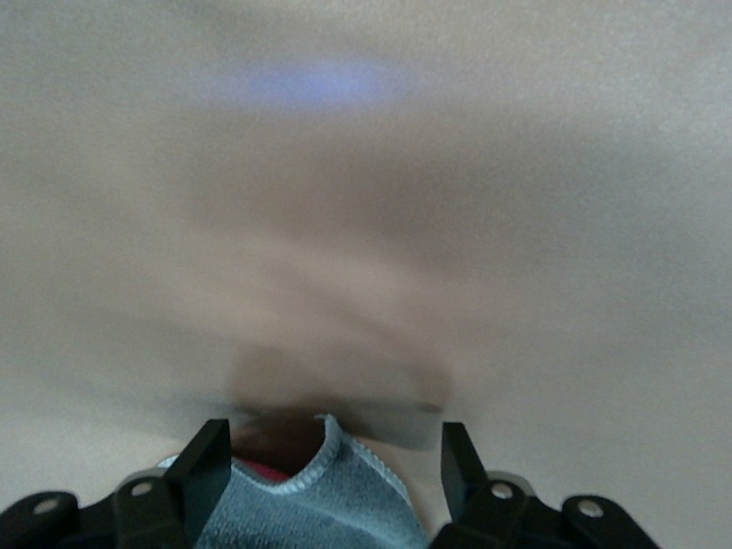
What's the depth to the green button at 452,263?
I'd need a view that shows the green button, and this one doesn't.
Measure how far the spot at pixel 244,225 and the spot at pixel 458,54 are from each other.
0.071 m or so.
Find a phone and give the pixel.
I can't find the phone in this picture.
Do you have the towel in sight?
Yes.
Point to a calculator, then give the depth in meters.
I can't find the calculator in this picture.
